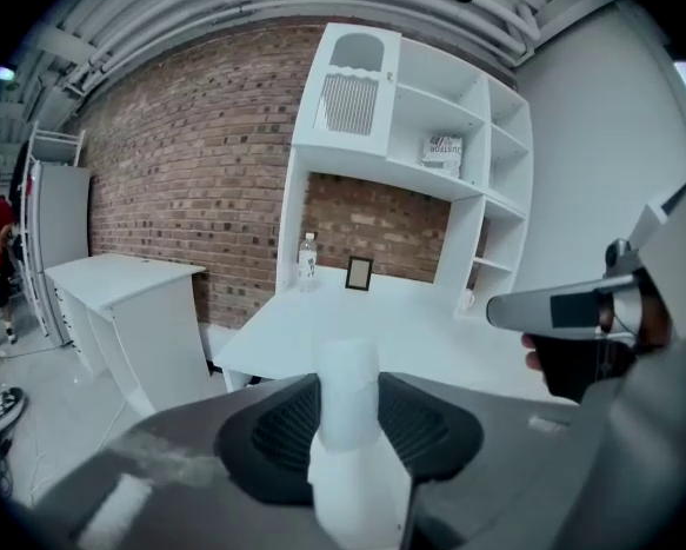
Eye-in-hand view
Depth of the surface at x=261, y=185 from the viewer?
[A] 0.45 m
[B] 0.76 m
B
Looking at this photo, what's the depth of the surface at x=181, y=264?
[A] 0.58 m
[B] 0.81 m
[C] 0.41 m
B
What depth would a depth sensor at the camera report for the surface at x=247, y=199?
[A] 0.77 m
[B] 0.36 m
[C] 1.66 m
A
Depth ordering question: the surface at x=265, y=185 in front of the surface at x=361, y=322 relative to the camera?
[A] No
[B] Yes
A
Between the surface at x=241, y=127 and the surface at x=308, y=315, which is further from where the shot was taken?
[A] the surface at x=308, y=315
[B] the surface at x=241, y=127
B
